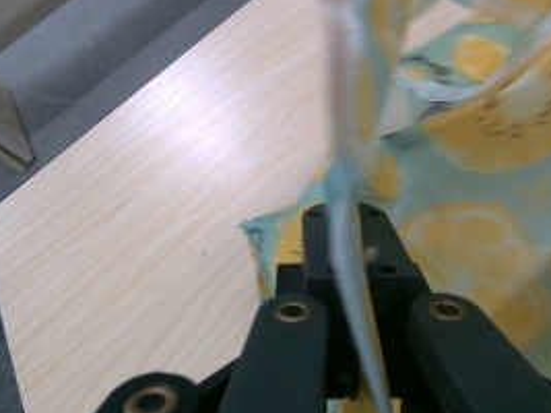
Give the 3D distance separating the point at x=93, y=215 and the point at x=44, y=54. ~88.0 in
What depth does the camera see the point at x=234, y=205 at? ~13.0 in
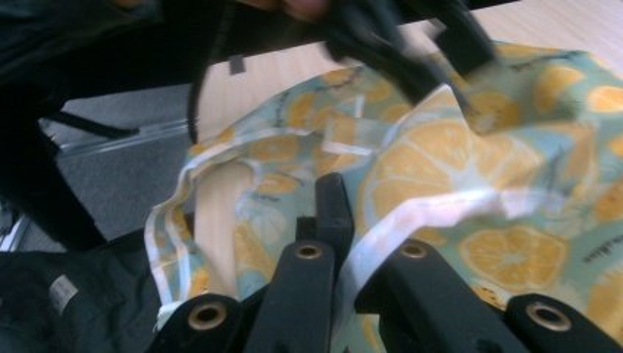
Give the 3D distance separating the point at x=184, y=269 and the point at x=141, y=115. ~47.5 in
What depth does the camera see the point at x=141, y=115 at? ~49.6 in
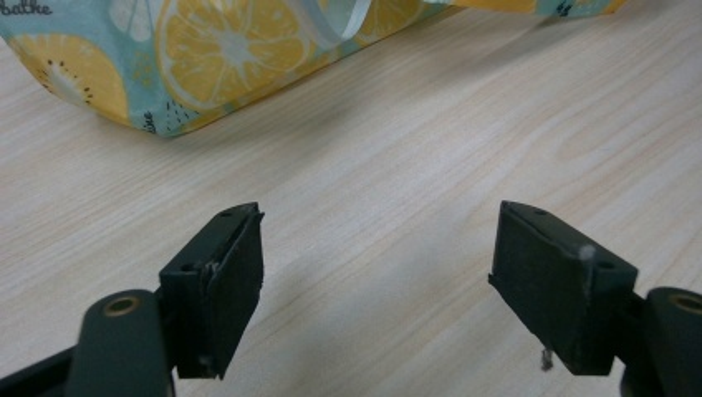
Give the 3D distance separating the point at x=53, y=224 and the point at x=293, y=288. ~3.7 in
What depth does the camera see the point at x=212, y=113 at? ~5.6 in
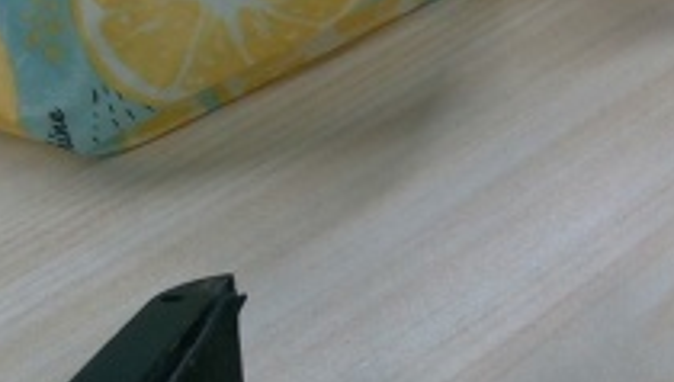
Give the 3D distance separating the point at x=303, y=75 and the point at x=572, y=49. ~2.4 in
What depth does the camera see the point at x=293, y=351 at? ~5.2 in
